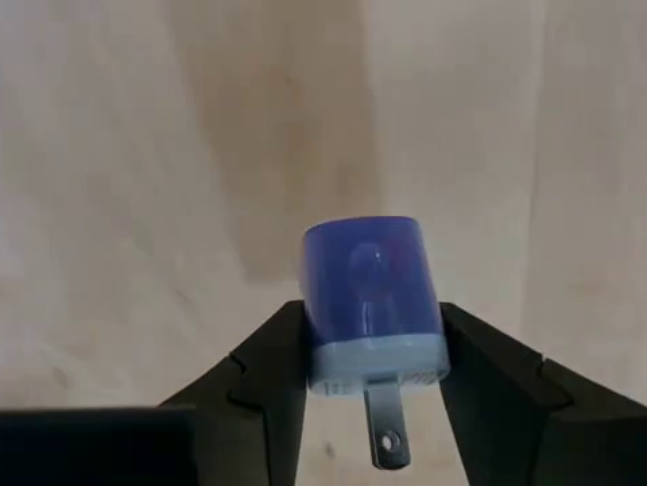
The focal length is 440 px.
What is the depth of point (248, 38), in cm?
11.0
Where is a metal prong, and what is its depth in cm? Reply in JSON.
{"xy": [383, 432], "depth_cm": 8.9}
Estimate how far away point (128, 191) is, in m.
0.13
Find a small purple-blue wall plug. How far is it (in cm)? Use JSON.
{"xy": [367, 282], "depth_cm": 9.1}
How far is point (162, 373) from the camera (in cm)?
17.0
